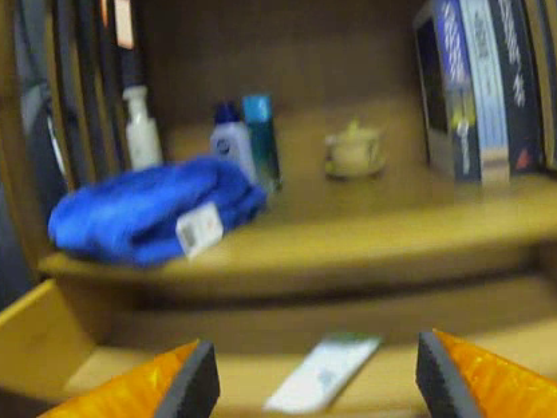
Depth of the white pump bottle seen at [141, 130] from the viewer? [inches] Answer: I'd estimate 24.5 inches.
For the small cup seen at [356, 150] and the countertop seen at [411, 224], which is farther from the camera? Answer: Looks like the small cup.
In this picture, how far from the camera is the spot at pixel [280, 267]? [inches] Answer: The spot at pixel [280, 267] sits about 14.2 inches away.
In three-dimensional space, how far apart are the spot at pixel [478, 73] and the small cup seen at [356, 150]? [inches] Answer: Somewhere around 8.5 inches.
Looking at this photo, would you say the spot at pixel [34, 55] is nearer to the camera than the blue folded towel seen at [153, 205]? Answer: no
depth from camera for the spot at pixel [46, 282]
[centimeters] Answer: It's 41.0 centimeters away.
